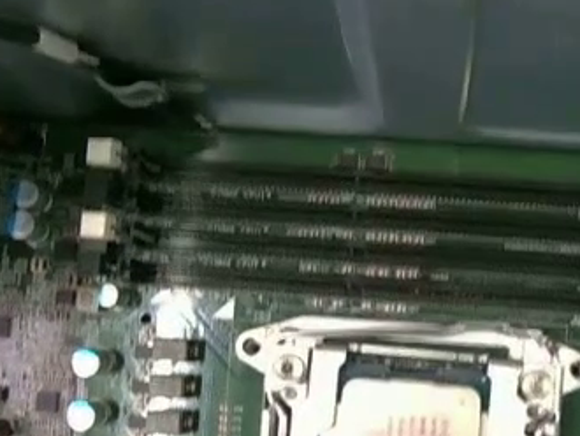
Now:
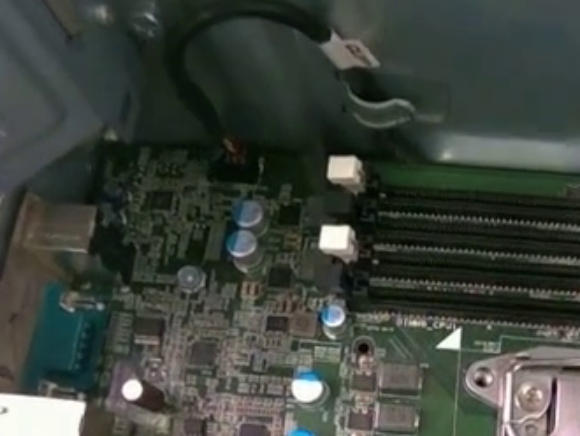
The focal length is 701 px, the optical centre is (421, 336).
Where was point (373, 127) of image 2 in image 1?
[131, 105]
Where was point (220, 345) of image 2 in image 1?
[15, 318]
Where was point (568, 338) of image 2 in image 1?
[334, 307]
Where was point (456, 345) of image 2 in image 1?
[230, 315]
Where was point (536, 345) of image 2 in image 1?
[303, 315]
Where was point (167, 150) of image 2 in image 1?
out of view
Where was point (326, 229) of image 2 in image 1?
[85, 216]
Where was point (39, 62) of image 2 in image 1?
out of view
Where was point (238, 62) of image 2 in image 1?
out of view
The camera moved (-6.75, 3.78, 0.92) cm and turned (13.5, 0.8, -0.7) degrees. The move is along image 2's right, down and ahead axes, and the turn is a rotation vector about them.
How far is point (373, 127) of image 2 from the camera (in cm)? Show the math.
Same point in image 1: (131, 105)
Lens distortion: small
With the camera's turn undone = (131, 105) rotated by (-13.5, -0.8, 0.7) degrees = (135, 274)
Parallax in x = 135 - 373 = -238 px
Pixels from centre = 135 - 421 = -286 px
Depth = (focal length * move right - pixels from centre * move ahead) / parallax = (701 * (-6.75) - (-286) * 0.92) / (-238) = (-4731.75 - (-263.12)) / (-238) = -4468.63 / (-238) = 18.8 cm
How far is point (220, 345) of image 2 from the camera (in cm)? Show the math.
Same point in image 1: (15, 318)
Lens distortion: small
With the camera's turn undone = (15, 318) rotated by (-13.5, -0.8, 0.7) degrees = (-8, 481)
Parallax in x = -8 - 220 = -228 px
Pixels from centre = -8 - 421 = -429 px
Depth = (focal length * move right - pixels from centre * move ahead) / parallax = (701 * (-6.75) - (-429) * 0.92) / (-228) = (-4731.75 - (-394.68)) / (-228) = -4337.07 / (-228) = 19.0 cm
